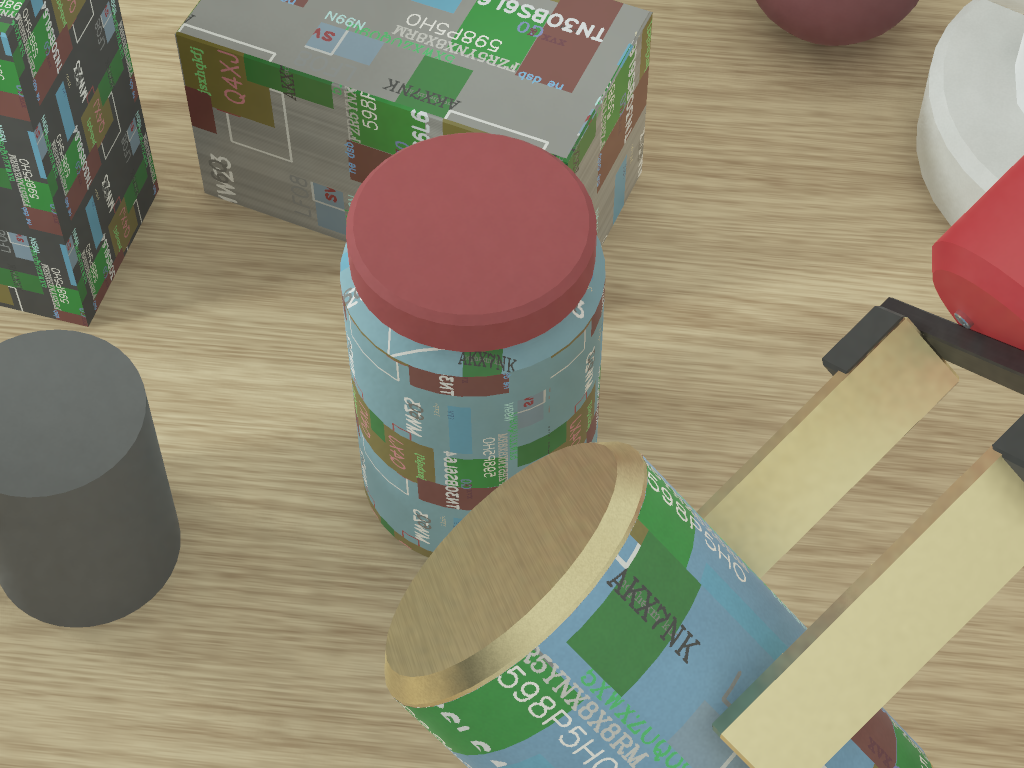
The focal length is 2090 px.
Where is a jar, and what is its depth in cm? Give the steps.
Pixel: (468, 324)
Opposite edges: (349, 356), (602, 327)
Size in pixels = √((602 - 349)² + (356 - 327)²) = 255 px
True size ≈ 6.8 cm
Depth = focal length · true size / size in pixels = 2090 · 6.8 / 255 = 55.7 cm
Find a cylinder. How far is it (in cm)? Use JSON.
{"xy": [80, 482], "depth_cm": 55.6}
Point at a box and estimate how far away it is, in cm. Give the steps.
Pixel: (403, 84)
Opposite edges: (190, 115), (644, 124)
Size in pixels = √((644 - 190)² + (124 - 115)²) = 454 px
True size ≈ 14.7 cm
Depth = focal length · true size / size in pixels = 2090 · 14.7 / 454 = 67.7 cm
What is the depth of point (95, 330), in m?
0.674
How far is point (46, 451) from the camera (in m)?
0.562
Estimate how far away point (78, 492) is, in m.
0.557
